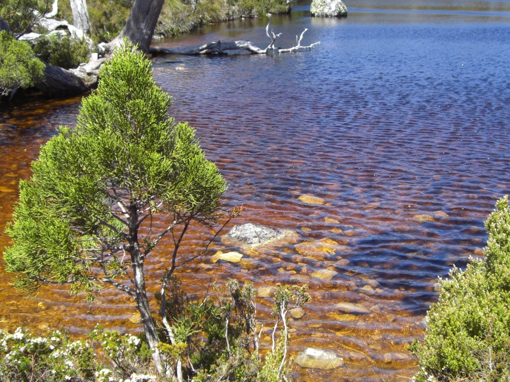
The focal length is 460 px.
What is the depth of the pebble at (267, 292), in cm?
640.6
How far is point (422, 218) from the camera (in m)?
8.59
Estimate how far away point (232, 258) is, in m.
7.32
